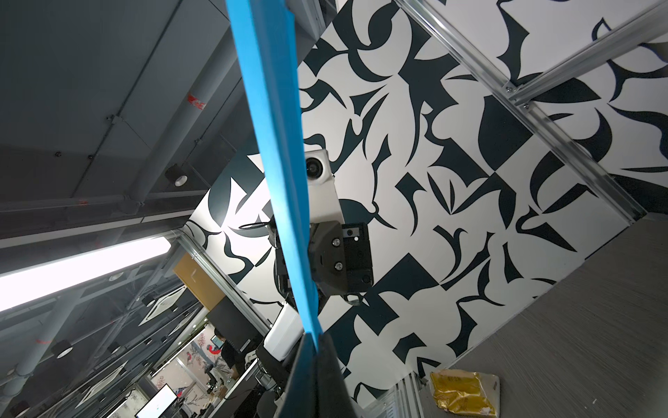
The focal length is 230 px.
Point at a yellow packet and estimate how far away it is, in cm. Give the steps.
Pixel: (464, 392)
Edges: (431, 389), (499, 396)
Span in the image = sqrt((499 - 431)^2 + (396 - 389)^2) = 68 px
True span: about 15.6 cm
Depth = focal length * true span / span in the image = 230 * 15.6 / 68 = 52.8 cm
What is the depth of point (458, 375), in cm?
56.9
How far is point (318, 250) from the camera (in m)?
0.205
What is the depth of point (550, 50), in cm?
46.4
